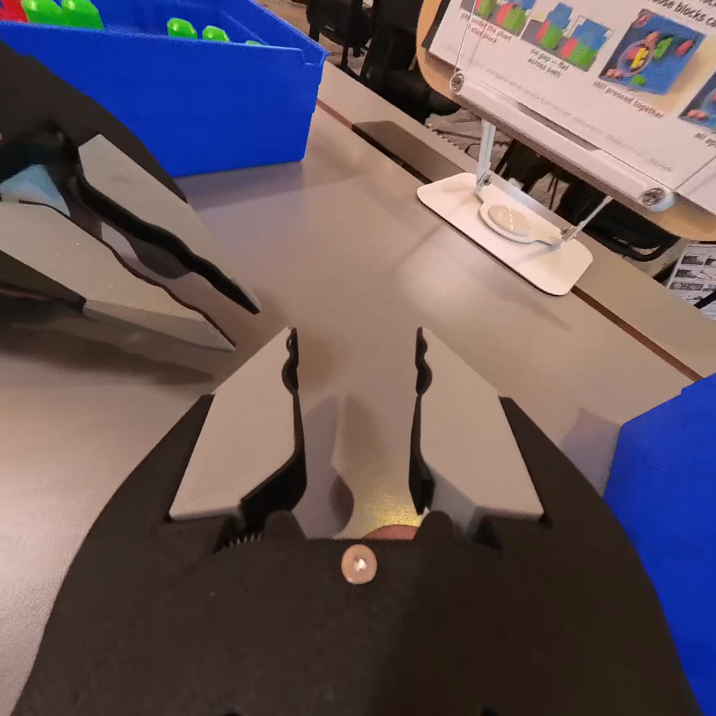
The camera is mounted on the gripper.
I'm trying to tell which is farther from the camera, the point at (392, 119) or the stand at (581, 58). point at (392, 119)
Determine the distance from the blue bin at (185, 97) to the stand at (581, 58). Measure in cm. 31.2
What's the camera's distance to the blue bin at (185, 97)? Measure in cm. 24.4
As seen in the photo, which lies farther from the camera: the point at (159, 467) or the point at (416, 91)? point at (416, 91)
